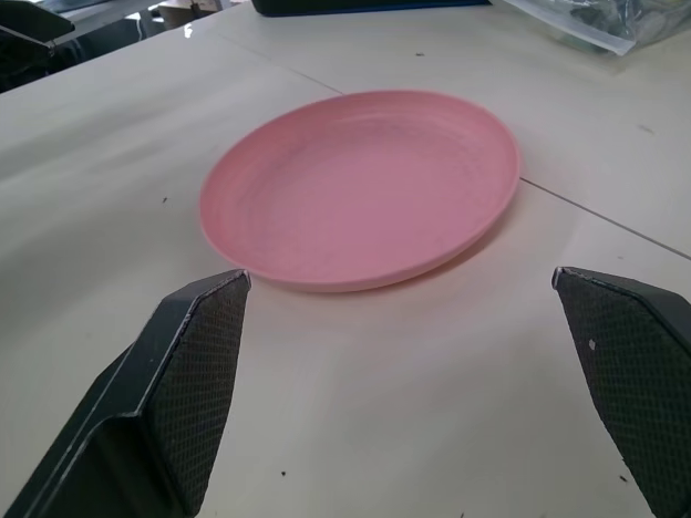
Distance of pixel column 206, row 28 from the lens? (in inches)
26 in
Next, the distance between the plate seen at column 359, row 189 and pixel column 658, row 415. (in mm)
235 mm
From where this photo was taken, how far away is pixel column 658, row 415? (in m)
0.07 m
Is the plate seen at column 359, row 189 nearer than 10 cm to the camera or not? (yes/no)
no
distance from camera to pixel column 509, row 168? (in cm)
26 cm
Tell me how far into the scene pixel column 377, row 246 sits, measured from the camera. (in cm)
25 cm
